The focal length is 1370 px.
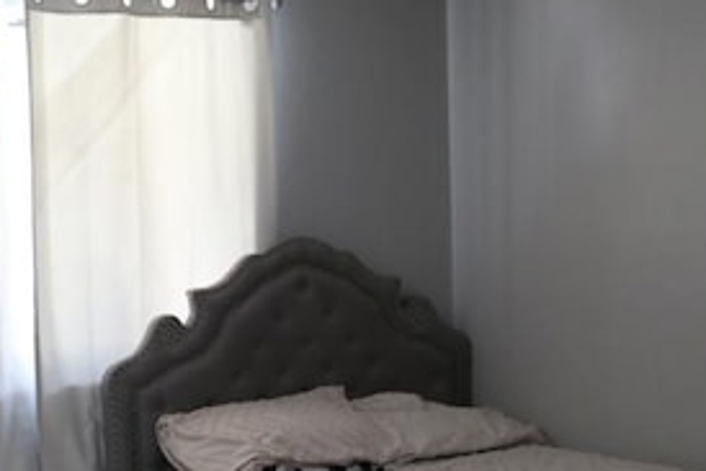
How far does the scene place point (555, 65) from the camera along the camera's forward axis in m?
4.52

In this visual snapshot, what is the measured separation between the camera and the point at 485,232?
4.83 metres

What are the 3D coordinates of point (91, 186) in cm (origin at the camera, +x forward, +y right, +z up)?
(415, -80, 15)

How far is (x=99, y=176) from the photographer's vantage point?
4173mm

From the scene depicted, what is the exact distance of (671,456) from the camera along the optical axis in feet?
13.6

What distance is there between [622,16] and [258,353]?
155cm

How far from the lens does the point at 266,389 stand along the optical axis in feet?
14.5

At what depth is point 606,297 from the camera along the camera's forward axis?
14.3ft

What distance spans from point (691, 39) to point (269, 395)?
1.70 m

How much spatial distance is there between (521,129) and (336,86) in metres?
0.65

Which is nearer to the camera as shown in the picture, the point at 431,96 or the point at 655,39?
the point at 655,39

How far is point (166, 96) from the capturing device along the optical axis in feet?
14.1

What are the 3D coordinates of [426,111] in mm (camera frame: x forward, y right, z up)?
(4918, 260, 438)

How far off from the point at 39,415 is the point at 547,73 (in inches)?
77.7

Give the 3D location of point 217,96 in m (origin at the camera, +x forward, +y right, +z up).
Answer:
(4.40, -0.43, 0.44)

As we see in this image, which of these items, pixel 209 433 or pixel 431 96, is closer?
pixel 209 433

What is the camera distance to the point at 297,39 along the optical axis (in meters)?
4.62

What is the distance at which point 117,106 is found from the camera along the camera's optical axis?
13.8ft

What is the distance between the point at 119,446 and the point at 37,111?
1.04m

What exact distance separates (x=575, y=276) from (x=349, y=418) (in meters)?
0.89

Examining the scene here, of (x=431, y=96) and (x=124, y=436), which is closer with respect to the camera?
(x=124, y=436)
